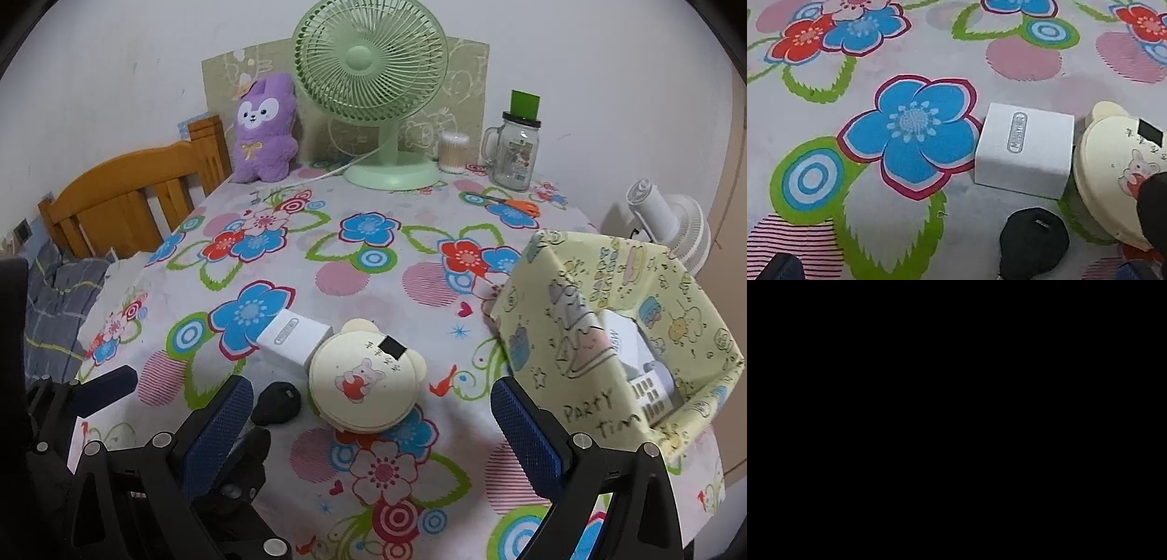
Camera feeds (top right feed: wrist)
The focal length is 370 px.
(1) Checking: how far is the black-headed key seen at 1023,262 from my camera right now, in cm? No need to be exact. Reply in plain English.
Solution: In this image, the depth of the black-headed key seen at 1023,262 is roughly 16cm.
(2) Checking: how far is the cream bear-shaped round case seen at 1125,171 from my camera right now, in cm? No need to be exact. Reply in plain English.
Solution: In this image, the depth of the cream bear-shaped round case seen at 1125,171 is roughly 17cm.
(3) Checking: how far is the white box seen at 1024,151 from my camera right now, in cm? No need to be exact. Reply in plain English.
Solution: In this image, the depth of the white box seen at 1024,151 is roughly 17cm.
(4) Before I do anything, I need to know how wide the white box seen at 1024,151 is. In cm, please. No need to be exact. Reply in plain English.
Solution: The real-world width of the white box seen at 1024,151 is close to 5cm.
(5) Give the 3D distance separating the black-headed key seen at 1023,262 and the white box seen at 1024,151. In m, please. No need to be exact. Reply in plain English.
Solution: As the crow flies, the black-headed key seen at 1023,262 to the white box seen at 1024,151 is 0.05m.
